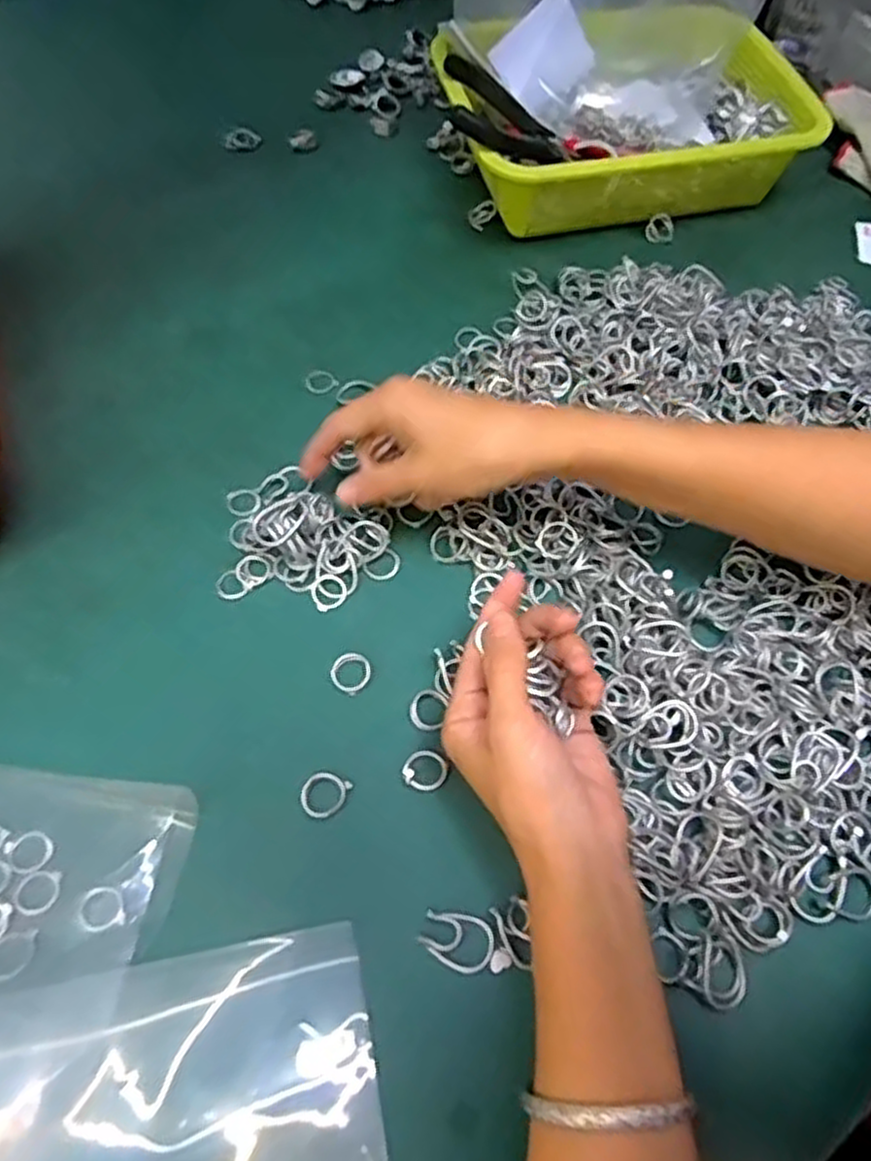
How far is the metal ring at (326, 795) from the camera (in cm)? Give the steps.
Endpoints: (299, 791), (351, 791)
Actual span ~ 2.5 cm
Span in pixels = 351 - 299 = 52 px
Focal length ~ 780 px
Depth = focal length * actual span / span in pixels = 780 * 2.5 / 52 = 37.5 cm
